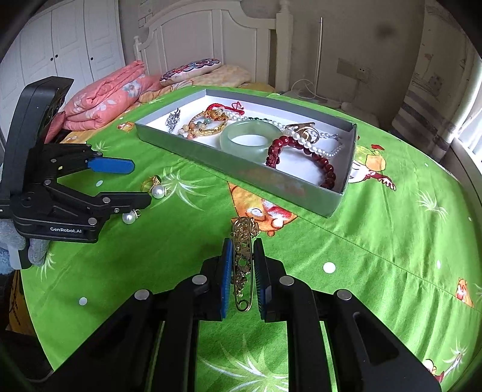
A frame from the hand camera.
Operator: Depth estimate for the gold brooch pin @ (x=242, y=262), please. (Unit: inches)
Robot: 4.4 in
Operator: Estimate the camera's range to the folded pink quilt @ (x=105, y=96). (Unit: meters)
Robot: 0.722 m
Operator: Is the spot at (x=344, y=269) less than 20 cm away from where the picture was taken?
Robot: yes
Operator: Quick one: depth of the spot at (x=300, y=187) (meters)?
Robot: 0.148 m
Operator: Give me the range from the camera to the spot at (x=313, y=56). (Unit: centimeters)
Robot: 71.7 cm
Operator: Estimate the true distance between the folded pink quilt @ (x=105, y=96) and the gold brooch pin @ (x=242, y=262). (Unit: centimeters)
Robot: 117.3 cm
